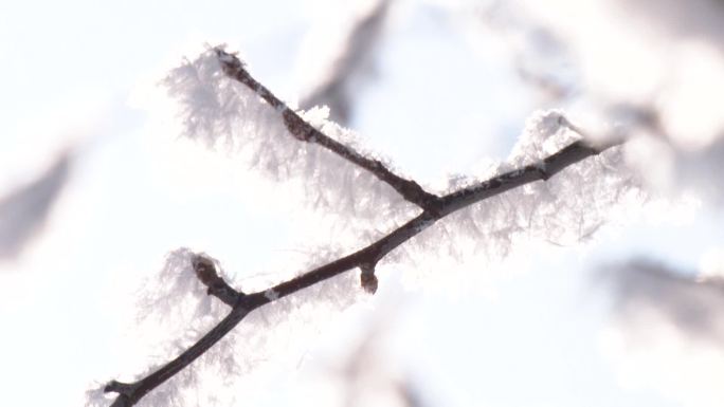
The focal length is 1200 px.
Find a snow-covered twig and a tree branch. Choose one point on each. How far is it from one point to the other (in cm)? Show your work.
Snow-covered twig: pixel (323, 139), depth ≈ 20.4 cm
Tree branch: pixel (358, 261), depth ≈ 20.6 cm
Offset across the image ≈ 2.2 cm
Depth offset = 20.6 − 20.4 = 0.2 cm
Straight-line distance = √(offset across the image² + depth offset²) = √(2.2² + 0.2²) = 2.2 cm
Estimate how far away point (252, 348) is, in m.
0.215
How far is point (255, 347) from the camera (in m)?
0.215
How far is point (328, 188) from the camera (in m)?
0.210
